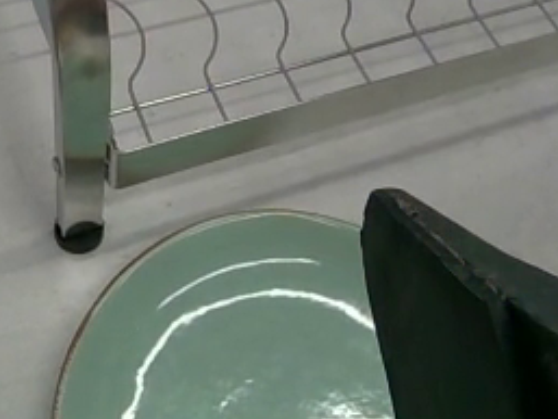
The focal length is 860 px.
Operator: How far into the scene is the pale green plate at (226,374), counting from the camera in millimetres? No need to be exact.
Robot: ~380 mm
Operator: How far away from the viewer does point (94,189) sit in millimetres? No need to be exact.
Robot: ~363 mm
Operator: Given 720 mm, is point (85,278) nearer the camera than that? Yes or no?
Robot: yes
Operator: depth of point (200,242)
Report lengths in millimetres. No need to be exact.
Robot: ~393 mm
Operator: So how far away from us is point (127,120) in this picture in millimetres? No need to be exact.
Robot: ~436 mm
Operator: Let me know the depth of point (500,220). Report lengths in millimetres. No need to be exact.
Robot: ~453 mm
